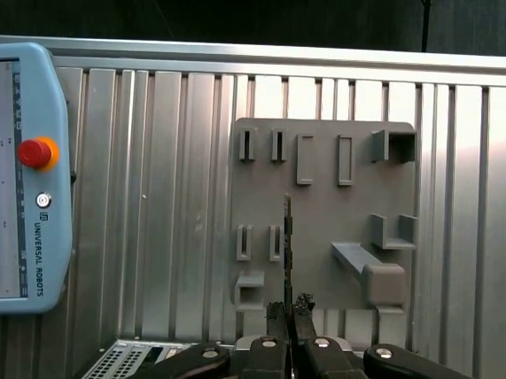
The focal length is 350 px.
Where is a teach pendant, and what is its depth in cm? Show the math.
Position in the image: (9, 220)
Edges: (27, 42), (27, 313)
Size in the image = 313 - 42 = 271 px
Actual size ~ 29.1 cm
Depth = focal length * actual size / size in the image = 350 * 29.1 / 271 = 37.6 cm
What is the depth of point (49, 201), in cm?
37.1
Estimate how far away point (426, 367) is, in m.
0.101
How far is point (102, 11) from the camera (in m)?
1.244
